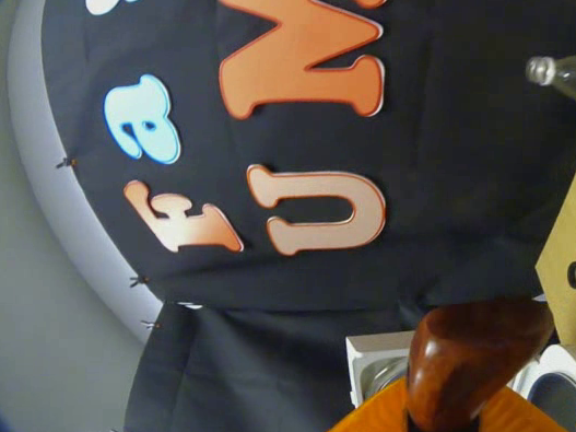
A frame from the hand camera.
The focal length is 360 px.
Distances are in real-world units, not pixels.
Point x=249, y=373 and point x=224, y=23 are 104.0 cm apart.
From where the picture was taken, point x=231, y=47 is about 55.9 cm away.
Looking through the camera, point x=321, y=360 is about 99.7 cm away.
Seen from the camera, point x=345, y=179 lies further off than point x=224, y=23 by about 17.8 cm.
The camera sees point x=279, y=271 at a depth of 96.5 cm.
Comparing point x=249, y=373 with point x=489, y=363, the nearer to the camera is point x=489, y=363.
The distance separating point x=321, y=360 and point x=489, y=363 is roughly 104.1 cm.
